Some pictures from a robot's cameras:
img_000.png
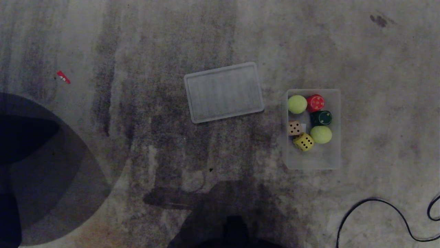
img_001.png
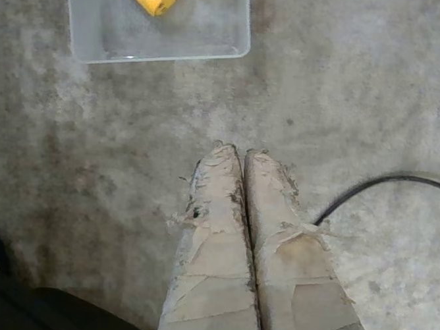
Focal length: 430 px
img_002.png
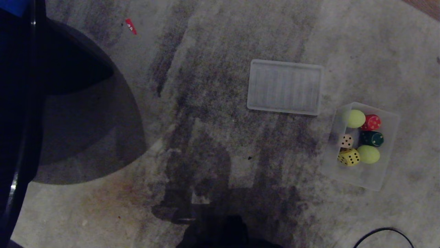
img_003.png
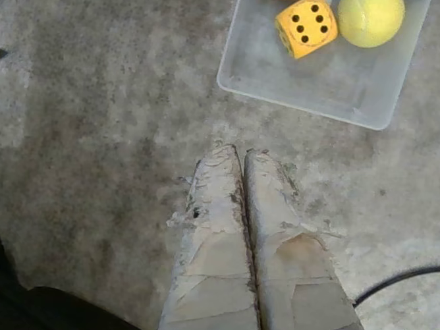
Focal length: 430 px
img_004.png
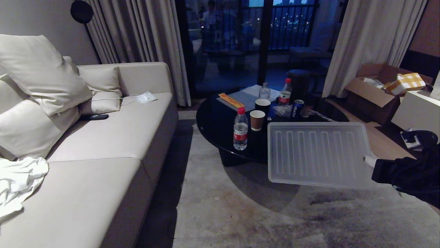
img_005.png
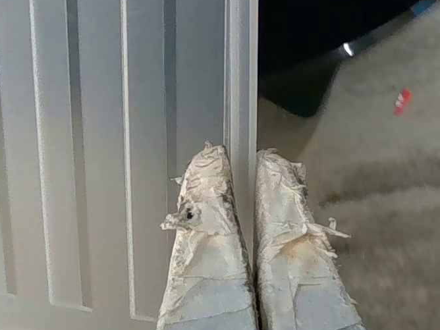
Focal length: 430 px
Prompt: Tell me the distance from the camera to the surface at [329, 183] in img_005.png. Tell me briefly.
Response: The depth is 32.7 inches.

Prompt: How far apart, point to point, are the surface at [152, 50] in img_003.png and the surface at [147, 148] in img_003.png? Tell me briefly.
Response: Approximately 4.6 inches.

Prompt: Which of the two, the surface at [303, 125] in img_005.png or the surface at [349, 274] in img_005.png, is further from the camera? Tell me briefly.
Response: Probably the surface at [303, 125] in img_005.png.

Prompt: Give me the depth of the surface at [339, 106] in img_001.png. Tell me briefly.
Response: Estimated at 20.3 inches.

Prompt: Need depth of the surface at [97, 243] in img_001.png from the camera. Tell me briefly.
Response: I'd estimate 21.6 inches.

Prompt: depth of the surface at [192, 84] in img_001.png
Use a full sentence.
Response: The camera is 20.2 inches from the surface at [192, 84] in img_001.png.

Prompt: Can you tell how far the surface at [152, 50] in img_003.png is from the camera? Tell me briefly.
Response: It's 19.9 inches away.

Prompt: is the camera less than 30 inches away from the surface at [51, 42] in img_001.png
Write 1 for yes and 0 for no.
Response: 1

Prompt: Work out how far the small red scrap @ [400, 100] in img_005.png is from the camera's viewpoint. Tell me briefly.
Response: Estimated at 35.8 inches.

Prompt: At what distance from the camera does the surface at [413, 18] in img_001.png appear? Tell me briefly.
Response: That's 19.6 inches.

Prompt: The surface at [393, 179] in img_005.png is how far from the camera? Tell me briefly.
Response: About 32.3 inches.

